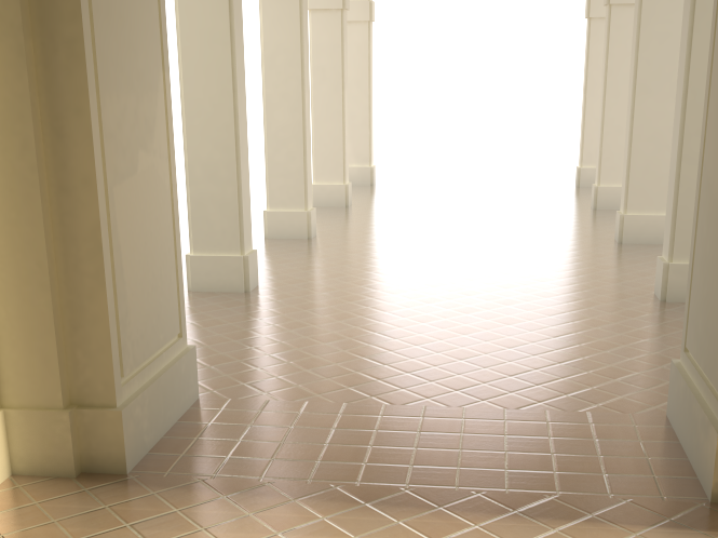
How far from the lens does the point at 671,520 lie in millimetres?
5100

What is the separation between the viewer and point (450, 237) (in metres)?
14.8

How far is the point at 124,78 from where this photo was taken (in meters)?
5.94

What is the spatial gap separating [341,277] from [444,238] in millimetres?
3297

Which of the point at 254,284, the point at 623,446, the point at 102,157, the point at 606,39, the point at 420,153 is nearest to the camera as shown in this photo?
the point at 102,157

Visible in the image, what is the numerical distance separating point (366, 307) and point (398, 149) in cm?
2374

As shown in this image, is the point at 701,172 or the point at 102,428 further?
the point at 701,172

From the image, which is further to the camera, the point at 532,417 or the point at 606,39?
the point at 606,39

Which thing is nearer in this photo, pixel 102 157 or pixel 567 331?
pixel 102 157

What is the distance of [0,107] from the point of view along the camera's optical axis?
213 inches

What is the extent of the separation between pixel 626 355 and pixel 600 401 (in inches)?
52.1

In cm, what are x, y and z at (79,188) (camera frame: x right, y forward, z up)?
(-161, 553, 46)

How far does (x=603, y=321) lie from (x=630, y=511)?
4.45m

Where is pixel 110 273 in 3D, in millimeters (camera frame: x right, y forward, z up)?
(-1486, 5700, -34)

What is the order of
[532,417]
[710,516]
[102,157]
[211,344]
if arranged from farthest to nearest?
[211,344] > [532,417] > [102,157] > [710,516]

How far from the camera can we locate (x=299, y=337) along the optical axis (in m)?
8.97

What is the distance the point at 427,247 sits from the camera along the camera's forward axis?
13.8 m

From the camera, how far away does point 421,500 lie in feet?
17.6

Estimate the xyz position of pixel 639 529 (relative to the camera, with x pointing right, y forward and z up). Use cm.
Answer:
(152, 499, -141)

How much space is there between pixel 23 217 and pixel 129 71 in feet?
3.82

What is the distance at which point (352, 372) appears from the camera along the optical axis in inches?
310

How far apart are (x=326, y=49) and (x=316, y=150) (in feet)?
6.03

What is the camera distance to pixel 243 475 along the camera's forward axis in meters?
5.76
